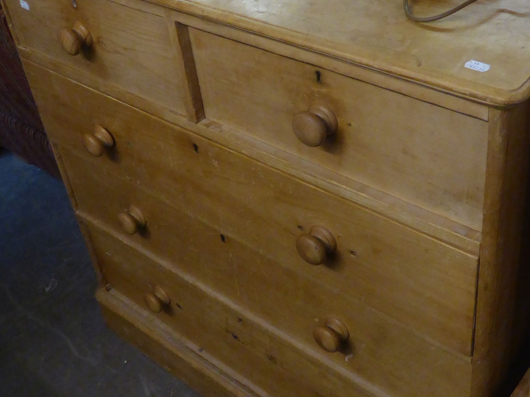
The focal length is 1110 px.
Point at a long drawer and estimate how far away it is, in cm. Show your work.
Location: (274, 211)
Edge pixels: (31, 87), (471, 311)
Size in pixels = √((471 − 31)² + (311 − 87)²) = 494 px
Actual size ≈ 74.1 cm
Distance = focal length × actual size ÷ size in pixels = 1110 × 74.1 ÷ 494 = 166.5 cm
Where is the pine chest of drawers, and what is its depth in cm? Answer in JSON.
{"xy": [306, 181], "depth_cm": 157.0}
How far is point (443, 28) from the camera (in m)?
1.390
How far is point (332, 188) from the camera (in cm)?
153.6
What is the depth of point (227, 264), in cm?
187.0
